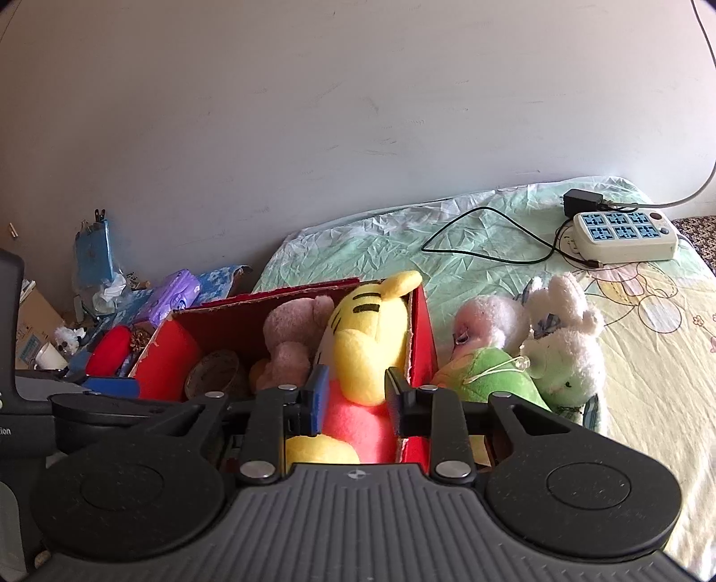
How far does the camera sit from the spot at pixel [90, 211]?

It's 80.3 centimetres away.

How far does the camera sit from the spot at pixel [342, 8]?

It's 43.5 centimetres away.

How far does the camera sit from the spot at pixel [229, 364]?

It's 39.3 centimetres away.

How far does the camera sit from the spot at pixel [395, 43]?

It's 47.1 centimetres away.

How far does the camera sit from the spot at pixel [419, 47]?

It's 46.8 centimetres away.

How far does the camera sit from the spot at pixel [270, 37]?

It's 48.2 centimetres away.

